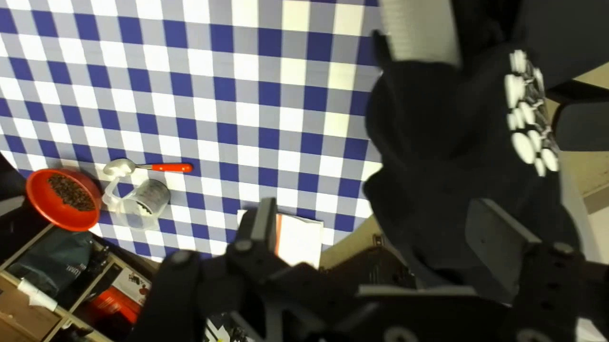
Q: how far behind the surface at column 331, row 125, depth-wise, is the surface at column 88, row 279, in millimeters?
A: Depth difference is 1027 millimeters.
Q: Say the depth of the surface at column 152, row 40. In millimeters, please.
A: Approximately 592 millimeters.
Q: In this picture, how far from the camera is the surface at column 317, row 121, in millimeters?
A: Its depth is about 628 millimeters.
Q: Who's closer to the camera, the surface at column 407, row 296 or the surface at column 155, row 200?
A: Pretty sure it's the surface at column 407, row 296.
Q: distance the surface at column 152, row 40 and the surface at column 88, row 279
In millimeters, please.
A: It's about 1503 millimeters.
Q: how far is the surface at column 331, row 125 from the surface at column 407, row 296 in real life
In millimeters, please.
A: ~544 millimeters
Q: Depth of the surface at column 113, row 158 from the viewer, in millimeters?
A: 743 millimeters, roughly.
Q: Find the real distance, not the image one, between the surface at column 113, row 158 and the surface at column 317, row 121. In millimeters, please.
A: I'd say 449 millimeters.
